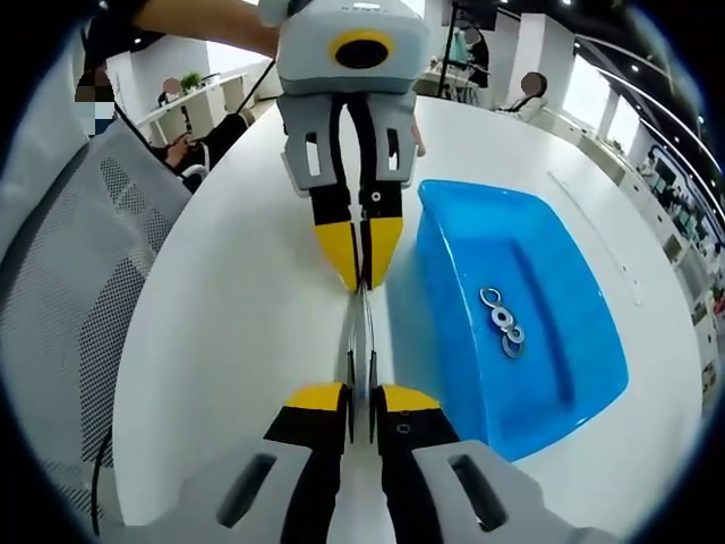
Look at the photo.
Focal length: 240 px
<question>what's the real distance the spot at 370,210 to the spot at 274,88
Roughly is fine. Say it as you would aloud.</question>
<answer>Four hundred sixty-one centimetres</answer>
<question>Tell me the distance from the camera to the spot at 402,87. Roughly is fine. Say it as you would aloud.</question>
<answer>Ten centimetres</answer>
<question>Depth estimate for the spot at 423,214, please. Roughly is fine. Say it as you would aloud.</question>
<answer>Fifteen centimetres</answer>
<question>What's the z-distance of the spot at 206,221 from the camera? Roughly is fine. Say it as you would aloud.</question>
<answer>Twenty centimetres</answer>
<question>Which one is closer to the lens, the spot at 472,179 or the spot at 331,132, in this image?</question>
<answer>The spot at 331,132</answer>
